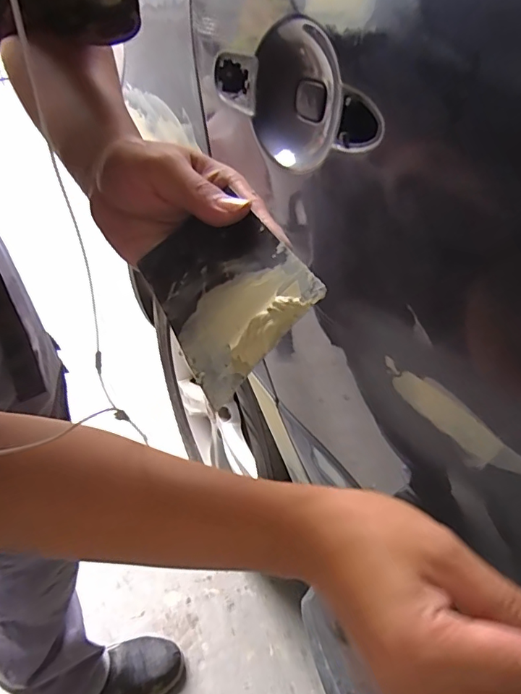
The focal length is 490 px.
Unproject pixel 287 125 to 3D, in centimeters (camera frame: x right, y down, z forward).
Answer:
(2.1, -17.2, 38.0)

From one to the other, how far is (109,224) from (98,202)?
0.016m

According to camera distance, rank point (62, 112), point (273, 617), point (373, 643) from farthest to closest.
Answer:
point (273, 617)
point (62, 112)
point (373, 643)

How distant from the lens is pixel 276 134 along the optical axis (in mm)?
389

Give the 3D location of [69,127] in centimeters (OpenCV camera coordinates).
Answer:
(-14.3, -16.5, 36.7)

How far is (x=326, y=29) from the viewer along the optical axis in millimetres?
299

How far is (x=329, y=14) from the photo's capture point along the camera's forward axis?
0.968 feet

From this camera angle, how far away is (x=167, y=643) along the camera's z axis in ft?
2.946

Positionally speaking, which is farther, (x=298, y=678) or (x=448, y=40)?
(x=298, y=678)

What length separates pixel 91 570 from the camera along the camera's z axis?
3.452 feet

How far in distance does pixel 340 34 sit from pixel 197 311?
18.9 centimetres

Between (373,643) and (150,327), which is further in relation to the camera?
(150,327)

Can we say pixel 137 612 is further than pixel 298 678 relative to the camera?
Yes

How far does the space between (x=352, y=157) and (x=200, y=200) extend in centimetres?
10.6

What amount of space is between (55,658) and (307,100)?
0.865 meters

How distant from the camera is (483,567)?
0.217 metres

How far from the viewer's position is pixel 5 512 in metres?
0.280

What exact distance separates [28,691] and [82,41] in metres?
0.911

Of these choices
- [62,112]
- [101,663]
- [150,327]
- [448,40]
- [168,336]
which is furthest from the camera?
[150,327]

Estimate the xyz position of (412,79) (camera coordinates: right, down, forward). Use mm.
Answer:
(76, -134, 245)

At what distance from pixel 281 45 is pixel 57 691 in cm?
94.5

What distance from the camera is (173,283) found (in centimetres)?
27.4

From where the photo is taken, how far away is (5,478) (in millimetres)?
283
